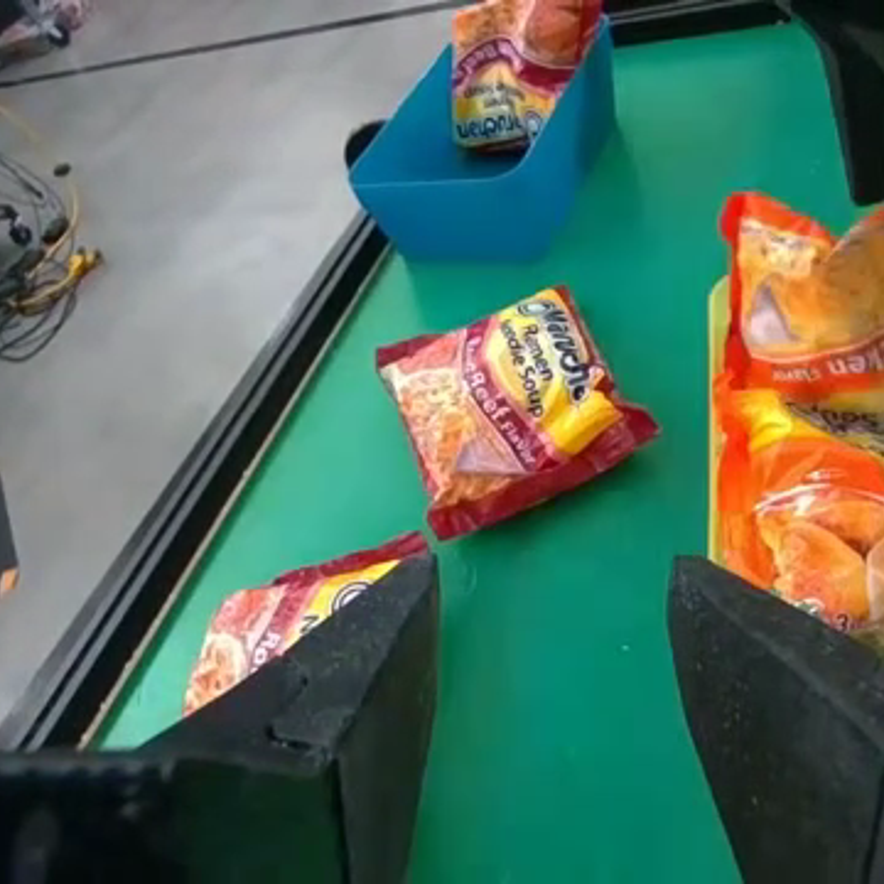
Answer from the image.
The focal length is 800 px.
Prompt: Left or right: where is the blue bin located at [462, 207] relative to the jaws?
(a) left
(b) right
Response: a

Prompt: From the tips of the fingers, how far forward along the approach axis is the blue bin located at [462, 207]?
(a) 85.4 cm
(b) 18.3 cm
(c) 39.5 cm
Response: c

